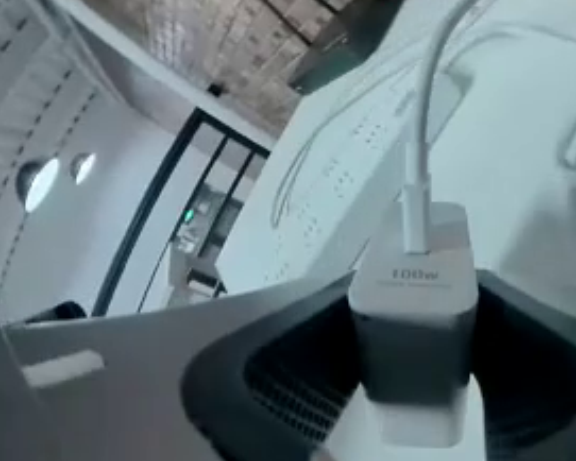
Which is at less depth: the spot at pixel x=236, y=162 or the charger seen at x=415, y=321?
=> The charger seen at x=415, y=321
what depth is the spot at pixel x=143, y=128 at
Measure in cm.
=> Approximately 428.5 cm
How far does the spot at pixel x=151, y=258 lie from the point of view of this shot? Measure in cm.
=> Approximately 378.8 cm
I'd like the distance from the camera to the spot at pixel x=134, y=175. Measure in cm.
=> Approximately 450.8 cm
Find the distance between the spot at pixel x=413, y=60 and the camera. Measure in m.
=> Approximately 0.266 m
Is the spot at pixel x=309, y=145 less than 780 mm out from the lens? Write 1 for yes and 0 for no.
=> 1
